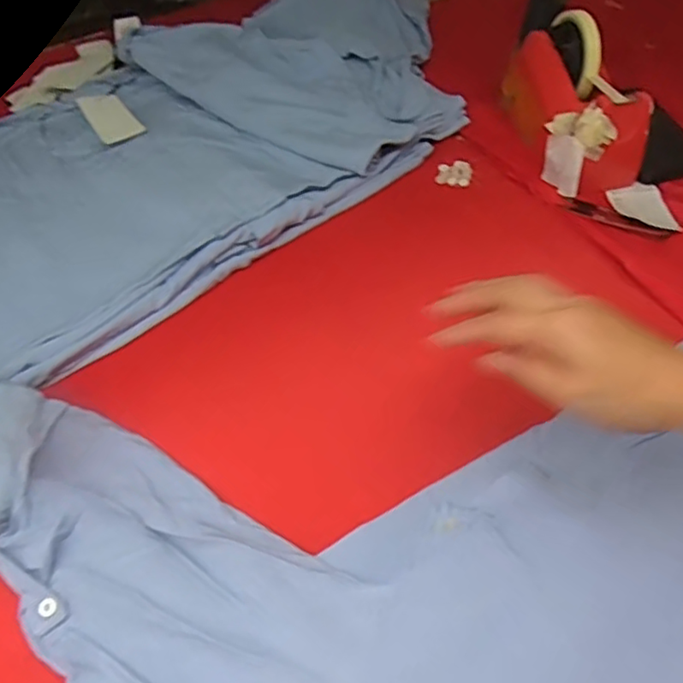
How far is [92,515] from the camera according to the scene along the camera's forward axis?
40.2 centimetres

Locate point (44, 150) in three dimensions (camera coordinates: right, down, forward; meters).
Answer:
(-0.322, -0.208, 0.650)

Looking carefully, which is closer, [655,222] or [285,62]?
[655,222]

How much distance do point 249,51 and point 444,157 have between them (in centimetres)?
27.8

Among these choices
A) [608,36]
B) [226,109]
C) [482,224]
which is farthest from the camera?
[608,36]

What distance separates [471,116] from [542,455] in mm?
438

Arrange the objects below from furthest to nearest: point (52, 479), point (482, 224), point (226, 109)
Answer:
point (226, 109) → point (482, 224) → point (52, 479)

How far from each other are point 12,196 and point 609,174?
23.74 inches

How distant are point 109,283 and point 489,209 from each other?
0.377 metres

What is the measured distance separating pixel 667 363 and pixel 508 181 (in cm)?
36.6

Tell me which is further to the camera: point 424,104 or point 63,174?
point 424,104

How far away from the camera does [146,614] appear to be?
364mm

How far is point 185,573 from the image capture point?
377mm

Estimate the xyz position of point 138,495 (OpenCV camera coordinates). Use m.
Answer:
(-0.141, 0.107, 0.416)

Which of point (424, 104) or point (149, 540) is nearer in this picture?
point (149, 540)

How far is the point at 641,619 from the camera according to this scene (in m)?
0.349

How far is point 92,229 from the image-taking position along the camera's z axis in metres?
0.565

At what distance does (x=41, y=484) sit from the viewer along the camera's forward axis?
1.346 feet

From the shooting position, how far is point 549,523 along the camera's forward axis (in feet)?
1.278

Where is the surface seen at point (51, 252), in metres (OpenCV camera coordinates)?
(-0.265, -0.081, 0.548)

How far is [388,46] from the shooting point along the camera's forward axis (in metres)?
0.746

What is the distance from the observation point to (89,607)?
37.3 cm

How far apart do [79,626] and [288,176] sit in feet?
1.412
